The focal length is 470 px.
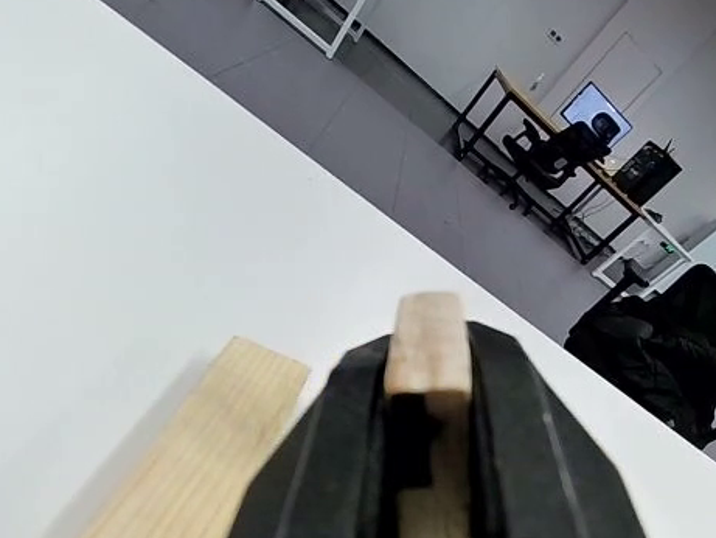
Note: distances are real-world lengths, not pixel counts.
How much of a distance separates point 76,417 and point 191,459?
0.046 m

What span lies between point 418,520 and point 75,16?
0.443 metres

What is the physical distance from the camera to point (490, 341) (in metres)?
0.077

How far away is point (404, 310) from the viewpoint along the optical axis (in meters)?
0.088

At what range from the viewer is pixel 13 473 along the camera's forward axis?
0.501 feet

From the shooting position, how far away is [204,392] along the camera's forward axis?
0.633ft

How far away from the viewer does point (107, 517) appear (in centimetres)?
14.2

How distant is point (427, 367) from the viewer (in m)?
0.070

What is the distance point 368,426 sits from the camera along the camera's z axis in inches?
2.46

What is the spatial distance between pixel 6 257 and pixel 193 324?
7.7 centimetres

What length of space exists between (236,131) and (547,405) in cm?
38.6

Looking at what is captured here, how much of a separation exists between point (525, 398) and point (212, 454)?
0.468 ft

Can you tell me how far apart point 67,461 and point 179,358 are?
65mm

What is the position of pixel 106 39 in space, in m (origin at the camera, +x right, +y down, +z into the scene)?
(-0.184, -0.166, 0.390)

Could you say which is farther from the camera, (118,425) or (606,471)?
(118,425)

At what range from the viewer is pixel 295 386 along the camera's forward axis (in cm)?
22.0

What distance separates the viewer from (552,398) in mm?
64

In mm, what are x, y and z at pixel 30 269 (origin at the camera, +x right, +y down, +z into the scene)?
(-137, 2, 214)

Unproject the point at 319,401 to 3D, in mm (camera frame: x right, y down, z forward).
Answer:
(-6, 20, 69)
